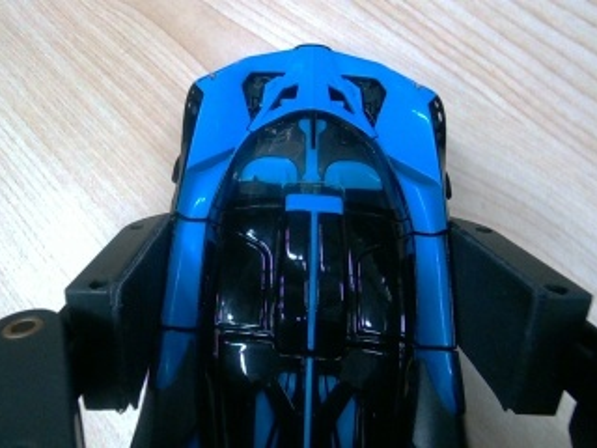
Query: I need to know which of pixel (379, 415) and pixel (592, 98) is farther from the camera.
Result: Pixel (592, 98).
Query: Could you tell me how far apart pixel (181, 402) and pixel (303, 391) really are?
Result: 21 millimeters.
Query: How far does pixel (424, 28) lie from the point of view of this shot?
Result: 149 millimeters.
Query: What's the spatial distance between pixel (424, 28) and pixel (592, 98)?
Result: 59 millimeters.
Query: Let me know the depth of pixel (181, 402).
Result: 68 millimeters.
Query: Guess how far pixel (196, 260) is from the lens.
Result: 78 millimeters.
